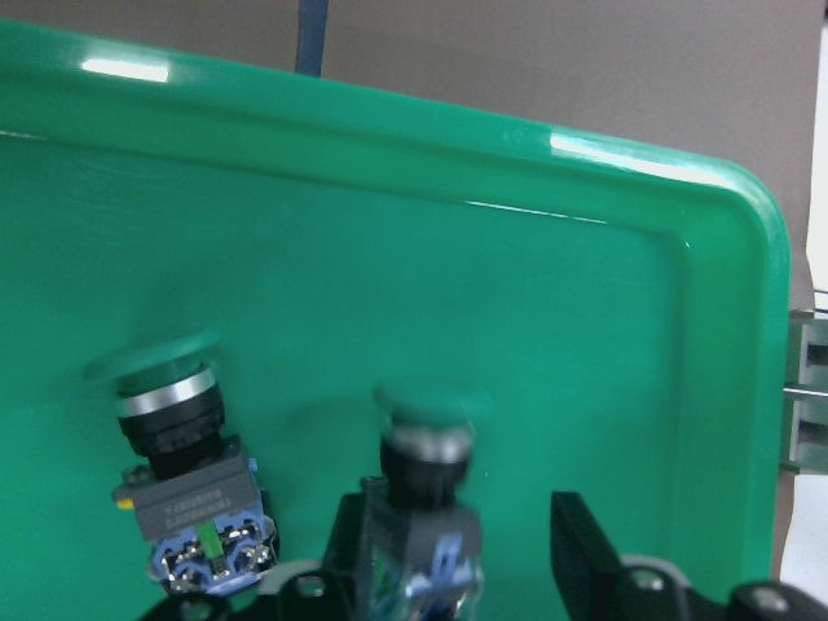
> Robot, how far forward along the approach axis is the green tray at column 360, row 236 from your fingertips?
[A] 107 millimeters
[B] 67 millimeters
B
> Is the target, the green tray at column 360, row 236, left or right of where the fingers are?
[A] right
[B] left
B
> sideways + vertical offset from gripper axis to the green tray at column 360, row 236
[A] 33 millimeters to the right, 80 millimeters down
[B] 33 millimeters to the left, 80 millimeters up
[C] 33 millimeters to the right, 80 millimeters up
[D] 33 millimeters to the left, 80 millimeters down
B
